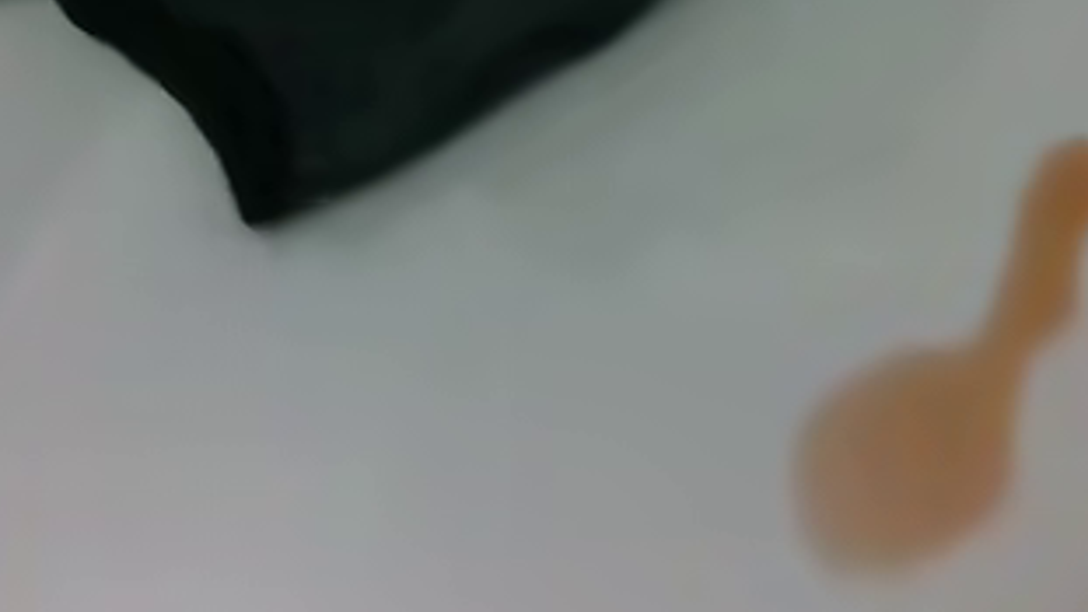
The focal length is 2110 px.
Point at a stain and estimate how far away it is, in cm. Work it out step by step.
Location: (907, 456)
Edges: (819, 557), (1083, 262)
Apparent size = √((1083 - 819)² + (557 - 262)²) = 396 px
Real size ≈ 6.3 cm
Distance from the camera = focal length × real size / apparent size = 2110 × 6.3 / 396 = 33.6 cm
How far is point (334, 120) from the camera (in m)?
0.385
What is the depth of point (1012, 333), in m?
0.331
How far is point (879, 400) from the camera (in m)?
0.330
